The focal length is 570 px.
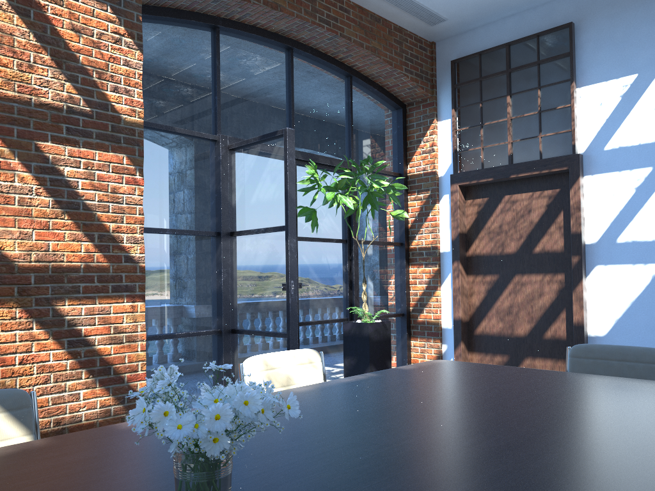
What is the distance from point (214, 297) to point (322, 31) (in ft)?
8.75

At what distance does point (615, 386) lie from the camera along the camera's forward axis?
7.89ft

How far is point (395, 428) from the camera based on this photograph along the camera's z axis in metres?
1.79

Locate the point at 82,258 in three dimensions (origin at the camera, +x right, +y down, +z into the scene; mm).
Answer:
(-1537, -60, 3552)

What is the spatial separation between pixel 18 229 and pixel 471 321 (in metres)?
4.58

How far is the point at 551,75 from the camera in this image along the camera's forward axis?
18.2ft

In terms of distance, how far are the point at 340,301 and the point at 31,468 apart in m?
4.60

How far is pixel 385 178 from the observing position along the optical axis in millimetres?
5313

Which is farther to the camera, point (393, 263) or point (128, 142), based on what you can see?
point (393, 263)

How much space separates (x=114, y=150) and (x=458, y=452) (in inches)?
121

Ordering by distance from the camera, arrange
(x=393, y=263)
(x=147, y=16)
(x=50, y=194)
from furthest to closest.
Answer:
(x=393, y=263) > (x=147, y=16) > (x=50, y=194)

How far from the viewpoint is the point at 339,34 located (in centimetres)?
539

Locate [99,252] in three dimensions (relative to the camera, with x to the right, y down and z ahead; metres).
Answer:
(-1.46, -0.10, 3.63)

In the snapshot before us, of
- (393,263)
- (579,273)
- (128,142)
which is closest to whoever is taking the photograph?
(128,142)

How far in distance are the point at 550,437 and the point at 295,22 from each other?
14.7 ft

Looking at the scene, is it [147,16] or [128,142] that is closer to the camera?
[128,142]

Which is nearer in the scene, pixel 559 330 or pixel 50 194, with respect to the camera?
pixel 50 194

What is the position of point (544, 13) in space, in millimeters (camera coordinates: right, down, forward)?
(2165, -2537, 5651)

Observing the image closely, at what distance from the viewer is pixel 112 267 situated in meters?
3.69

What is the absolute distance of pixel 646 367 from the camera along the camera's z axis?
109 inches

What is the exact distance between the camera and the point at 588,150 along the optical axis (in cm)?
535

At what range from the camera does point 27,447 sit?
165cm

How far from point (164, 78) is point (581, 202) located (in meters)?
3.88
